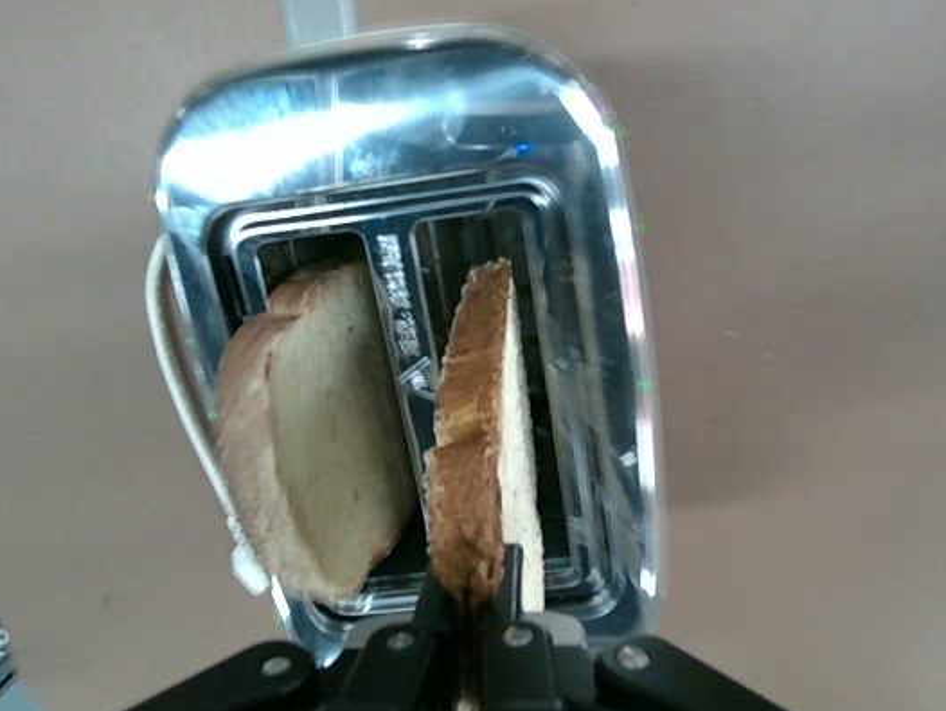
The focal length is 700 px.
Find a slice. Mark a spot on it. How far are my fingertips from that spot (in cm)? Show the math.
Where the fingertips would meet: at (478, 584), depth: about 16.4 cm
Slice: at (310, 434), depth: about 21.2 cm
Ahead = object depth - fingertip depth = 21.2 - 16.4 = 4.8 cm
Right of the fingertips: about -5.4 cm
Down from the fingertips: about -2.8 cm
Distance = sqrt(ahead^2 + right^2 + down^2) = sqrt(4.8^2 + (-5.4)^2 + (-2.8)^2) = 7.7 cm
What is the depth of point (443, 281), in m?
0.225
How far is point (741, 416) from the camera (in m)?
0.430
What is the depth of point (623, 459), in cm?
23.9
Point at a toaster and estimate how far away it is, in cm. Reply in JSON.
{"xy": [427, 152], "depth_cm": 20.6}
